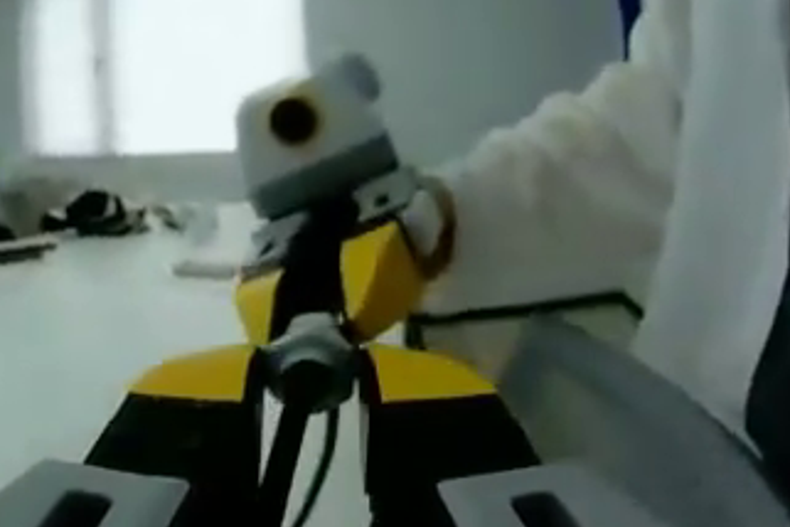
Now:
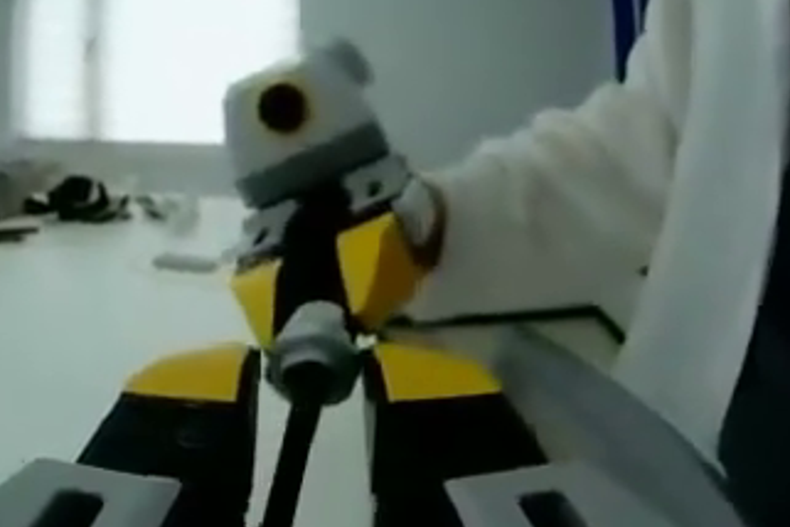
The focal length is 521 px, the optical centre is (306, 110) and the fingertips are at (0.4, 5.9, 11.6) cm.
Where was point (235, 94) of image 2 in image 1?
[246, 109]
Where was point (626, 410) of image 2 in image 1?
[648, 389]
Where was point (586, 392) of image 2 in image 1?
[606, 375]
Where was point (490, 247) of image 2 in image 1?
[503, 238]
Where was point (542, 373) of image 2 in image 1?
[561, 359]
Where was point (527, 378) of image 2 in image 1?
[546, 365]
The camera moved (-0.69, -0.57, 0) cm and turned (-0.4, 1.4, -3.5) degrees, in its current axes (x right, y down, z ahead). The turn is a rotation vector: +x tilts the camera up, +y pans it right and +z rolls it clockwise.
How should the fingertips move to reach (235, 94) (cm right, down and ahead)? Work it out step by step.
Same point in image 1: (246, 109)
Lens distortion: small
Without the rotation = (246, 109) rotated by (0.4, -1.4, 3.5) degrees = (233, 101)
Shift in y = 101 - 94 = 7 px, too small to triangulate
Depth ≈ 25.0 cm
Right of the camera = (x - centre x) × depth / focal length = (235 - 306) × 25.0 / 521 = -3.4 cm
Down from the camera = (y - centre y) × depth / focal length = (94 - 110) × 25.0 / 521 = -0.8 cm
From the fingertips = (right, down, depth) - fingertips = (-3.4, -0.8, 25.0) - (0.4, 5.9, 11.6) = (-3.8, -6.7, 13.4) cm
Between the fingers? no
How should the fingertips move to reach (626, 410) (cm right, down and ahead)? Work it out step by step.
Same point in image 1: (648, 389)
Lens distortion: too large to triangulate
Depth ≈ 20.5 cm
Right of the camera ≈ 17.1 cm
Down from the camera ≈ 16.0 cm
From the fingertips = (right, down, depth) - fingertips = (17.1, 16.0, 20.5) - (0.4, 5.9, 11.6) = (16.7, 10.1, 8.9) cm
Between the fingers? no
